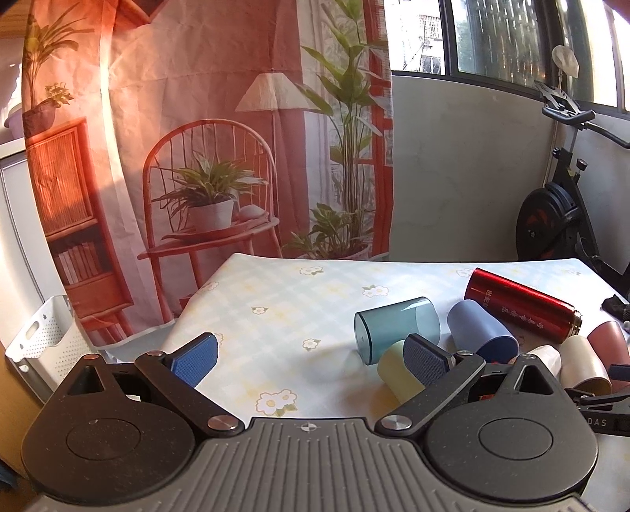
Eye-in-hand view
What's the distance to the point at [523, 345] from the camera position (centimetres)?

around 33.6 centimetres

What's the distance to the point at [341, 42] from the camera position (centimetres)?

around 79.4 centimetres

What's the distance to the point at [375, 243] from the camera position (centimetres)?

around 121.2 centimetres

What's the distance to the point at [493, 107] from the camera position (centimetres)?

around 114.2 centimetres

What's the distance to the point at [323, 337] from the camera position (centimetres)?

around 40.1 centimetres

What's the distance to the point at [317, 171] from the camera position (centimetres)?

around 96.8 centimetres

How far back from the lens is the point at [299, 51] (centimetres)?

around 75.1 centimetres

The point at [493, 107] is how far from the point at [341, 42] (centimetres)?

around 91.6 centimetres

